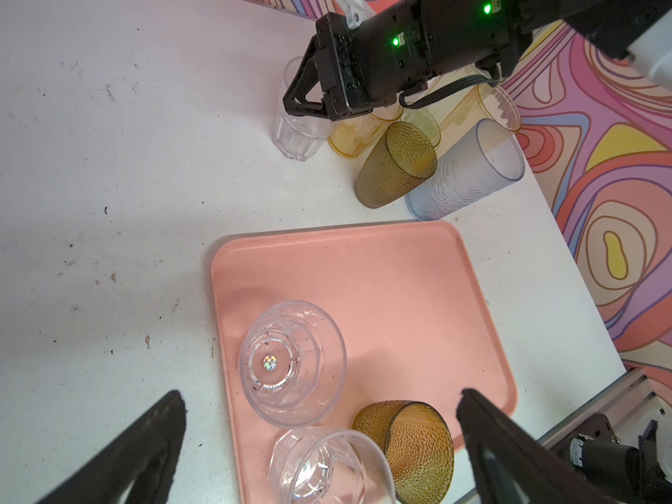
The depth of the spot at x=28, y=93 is 261 millimeters.
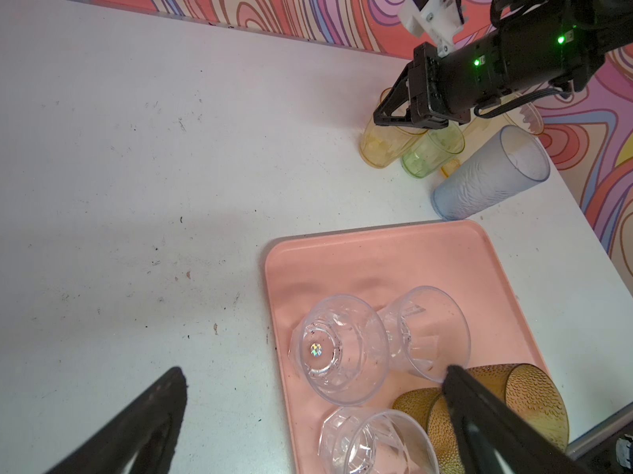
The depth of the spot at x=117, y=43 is 378 millimeters.
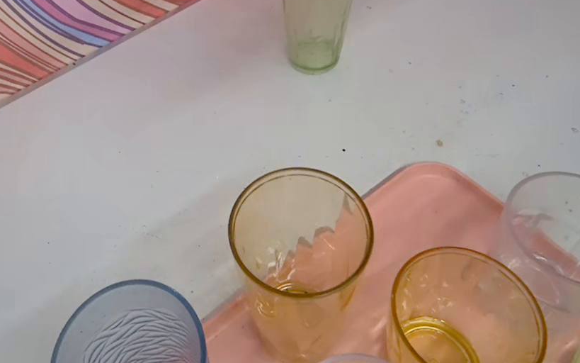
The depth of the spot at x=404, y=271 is 332 millimeters.
